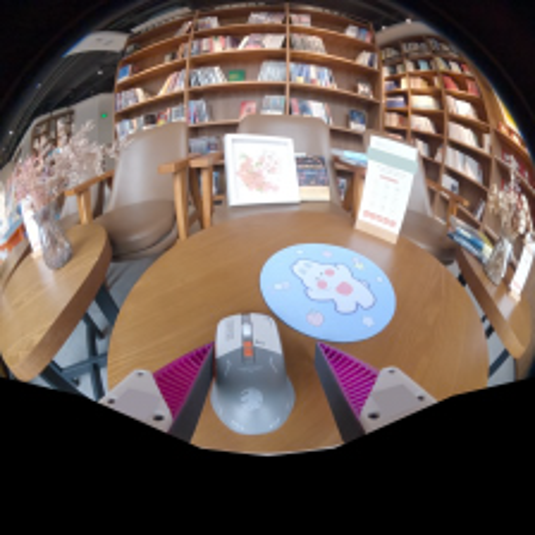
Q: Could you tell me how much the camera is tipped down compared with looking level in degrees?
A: 38
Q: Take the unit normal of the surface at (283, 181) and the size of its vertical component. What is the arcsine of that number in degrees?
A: 29
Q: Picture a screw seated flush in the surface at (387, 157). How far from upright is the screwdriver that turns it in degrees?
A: 90
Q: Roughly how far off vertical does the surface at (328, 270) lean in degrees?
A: 89
